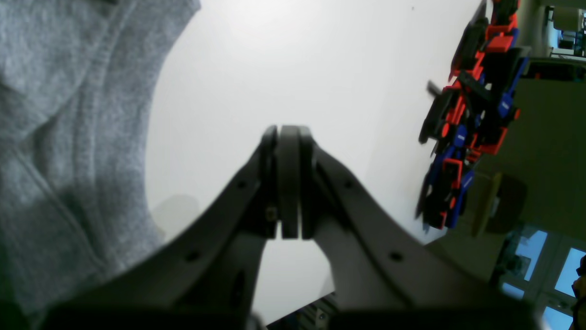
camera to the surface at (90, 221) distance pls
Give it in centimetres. Looks like 13.4 cm.
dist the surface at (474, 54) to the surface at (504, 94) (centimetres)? roughly 11.1 cm
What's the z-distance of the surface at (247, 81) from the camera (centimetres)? It's 18.1 cm away.
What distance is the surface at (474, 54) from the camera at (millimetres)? 424 mm, roughly.
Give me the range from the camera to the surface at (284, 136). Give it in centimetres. It's 10.0 cm away.
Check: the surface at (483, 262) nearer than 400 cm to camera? yes
